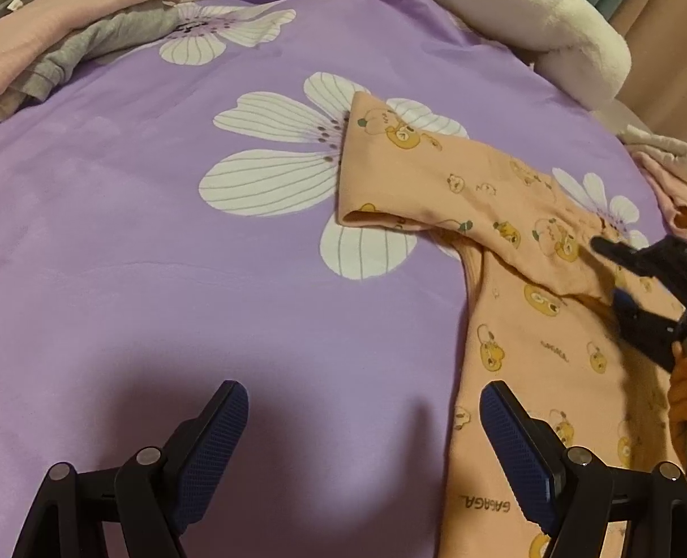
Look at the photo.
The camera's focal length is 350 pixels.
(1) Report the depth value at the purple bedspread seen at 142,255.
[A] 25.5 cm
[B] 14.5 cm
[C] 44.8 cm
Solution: B
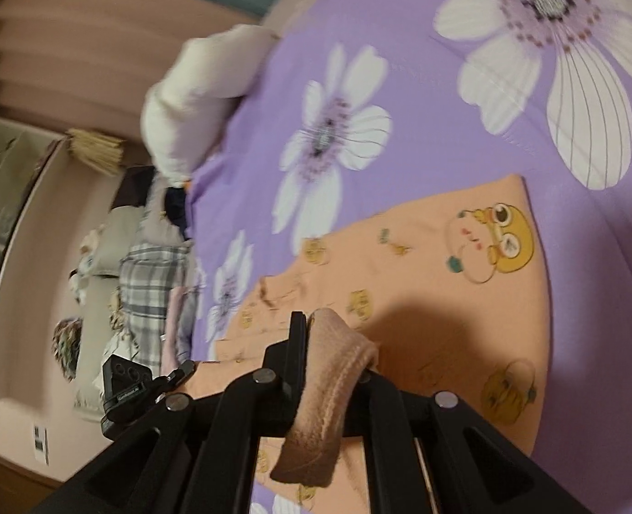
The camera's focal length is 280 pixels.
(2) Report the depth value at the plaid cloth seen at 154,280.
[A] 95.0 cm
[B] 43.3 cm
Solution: A
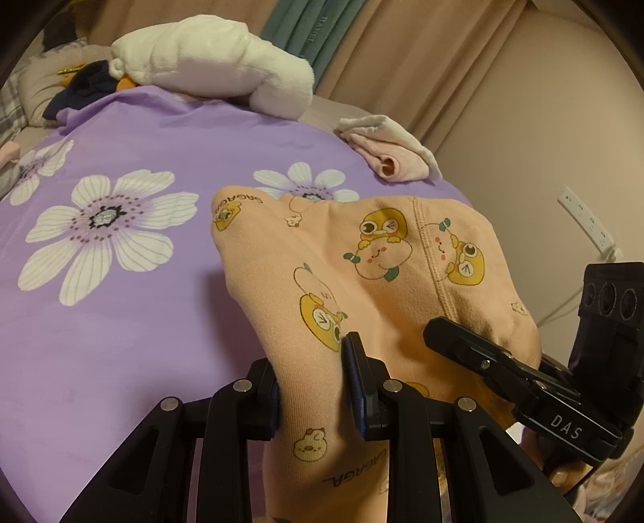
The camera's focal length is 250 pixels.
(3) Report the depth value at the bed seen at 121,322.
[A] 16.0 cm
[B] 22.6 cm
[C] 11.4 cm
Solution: A
